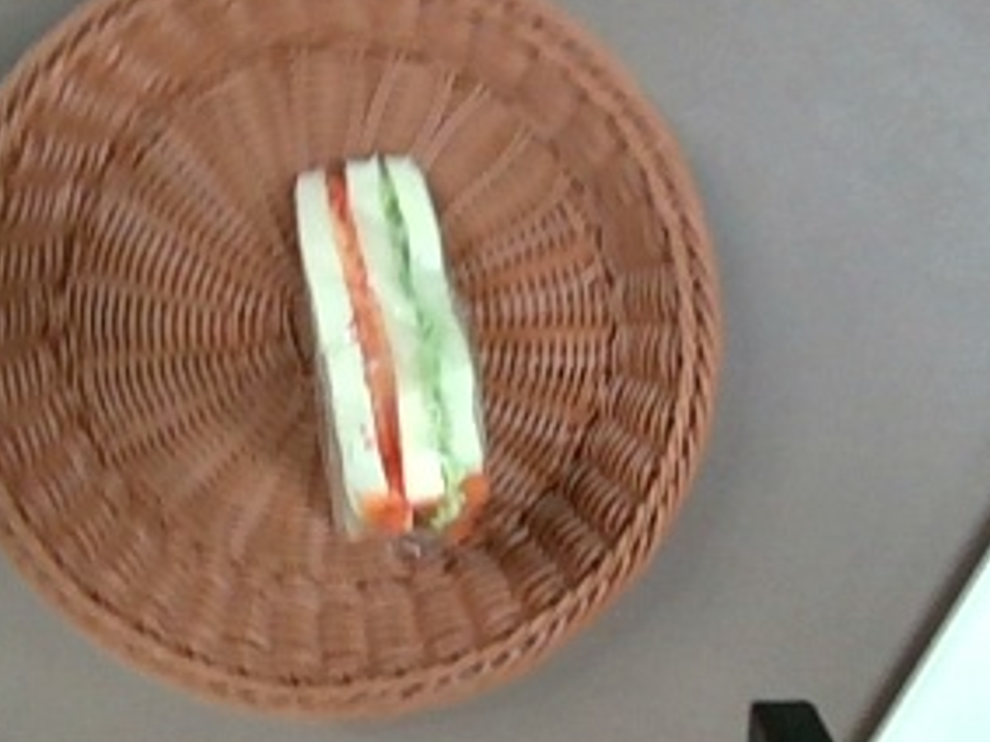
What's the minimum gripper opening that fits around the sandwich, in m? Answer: 0.051 metres
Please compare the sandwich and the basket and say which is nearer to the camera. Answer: the sandwich
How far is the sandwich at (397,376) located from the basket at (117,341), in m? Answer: 0.147 metres
